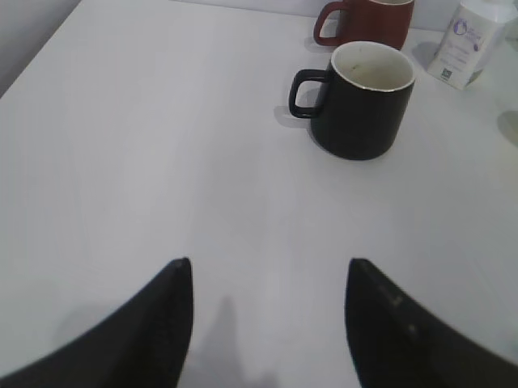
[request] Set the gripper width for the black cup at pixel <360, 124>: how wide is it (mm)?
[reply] ~111mm
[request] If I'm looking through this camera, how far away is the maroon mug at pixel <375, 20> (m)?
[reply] ~0.482m
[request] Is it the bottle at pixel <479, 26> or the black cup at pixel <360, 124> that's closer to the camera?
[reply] The black cup
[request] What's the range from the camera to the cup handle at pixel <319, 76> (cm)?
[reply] ~38.2cm
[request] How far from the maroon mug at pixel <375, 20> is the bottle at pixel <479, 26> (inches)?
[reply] ~4.5in
